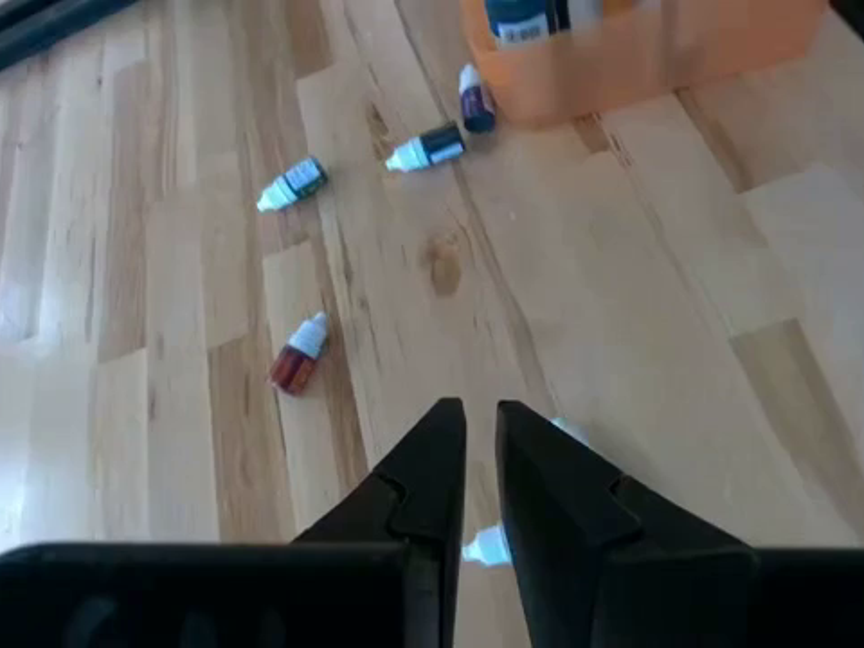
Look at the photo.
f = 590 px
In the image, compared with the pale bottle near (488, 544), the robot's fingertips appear higher.
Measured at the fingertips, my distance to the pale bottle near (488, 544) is 155 millimeters.
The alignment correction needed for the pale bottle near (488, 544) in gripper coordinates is 12 millimeters right and 114 millimeters down.
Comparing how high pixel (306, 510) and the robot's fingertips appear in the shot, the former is lower.
